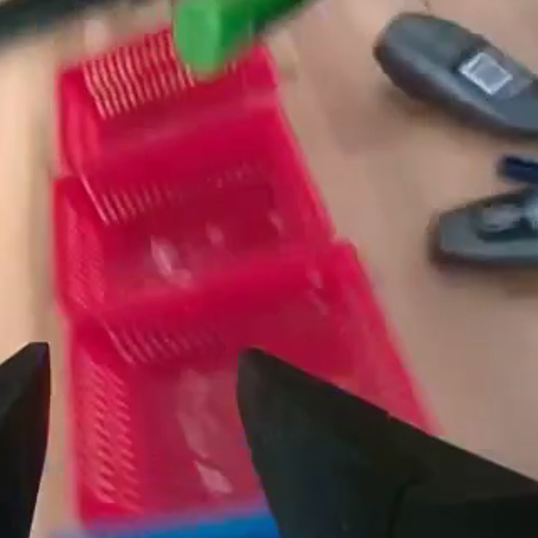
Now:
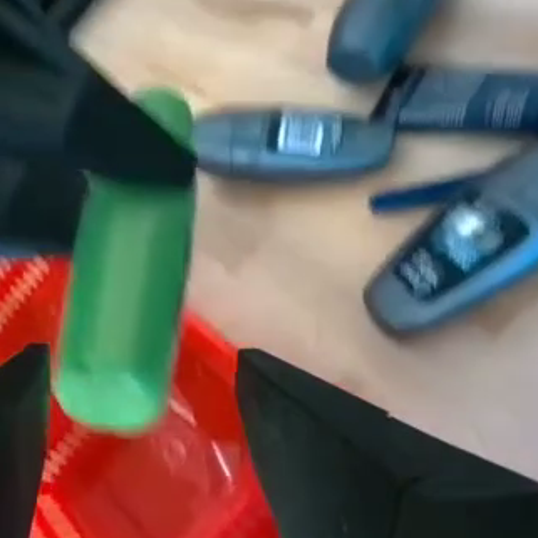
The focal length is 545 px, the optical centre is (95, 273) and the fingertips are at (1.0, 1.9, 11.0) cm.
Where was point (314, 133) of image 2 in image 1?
[499, 78]
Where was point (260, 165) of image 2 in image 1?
[432, 79]
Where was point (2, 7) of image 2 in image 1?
out of view
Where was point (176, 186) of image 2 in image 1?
out of view
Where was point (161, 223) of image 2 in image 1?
out of view
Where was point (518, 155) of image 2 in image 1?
out of view
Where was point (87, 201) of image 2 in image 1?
out of view
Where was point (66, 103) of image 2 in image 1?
out of view
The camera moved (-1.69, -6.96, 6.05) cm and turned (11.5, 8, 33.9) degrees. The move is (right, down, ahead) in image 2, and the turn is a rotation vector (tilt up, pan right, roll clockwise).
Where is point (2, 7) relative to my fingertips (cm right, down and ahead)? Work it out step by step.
Match in image 1: out of view, so can't triangulate
Estimated depth ≈ 13.2 cm
Right of the camera = (x - centre x) × depth / focal length = (2 - 95) × 13.2 / 545 = -2.3 cm
Down from the camera = (y - centre y) × depth / focal length = (7 - 273) × 13.2 / 545 = -6.4 cm
From the fingertips = (right, down, depth) - fingertips = (-2.3, -6.4, 13.2) - (1.0, 1.9, 11.0) = (-3.3, -8.3, 2.2) cm
Between the fingers? no
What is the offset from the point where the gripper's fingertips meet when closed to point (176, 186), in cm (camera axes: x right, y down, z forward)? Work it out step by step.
Match in image 1: out of view, so can't triangulate
Estimated depth ≈ 13.6 cm
Right of the camera = (x - centre x) × depth / focal length = (176 - 95) × 13.6 / 545 = 2.0 cm
Down from the camera = (y - centre y) × depth / focal length = (186 - 273) × 13.6 / 545 = -2.2 cm
From the fingertips = (right, down, depth) - fingertips = (2.0, -2.2, 13.6) - (1.0, 1.9, 11.0) = (1.0, -4.1, 2.6) cm
Between the fingers? no
